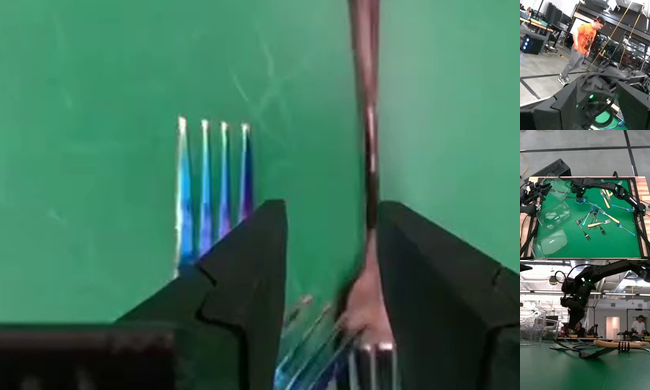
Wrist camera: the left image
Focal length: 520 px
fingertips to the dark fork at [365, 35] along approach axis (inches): 3.4
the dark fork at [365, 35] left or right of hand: right
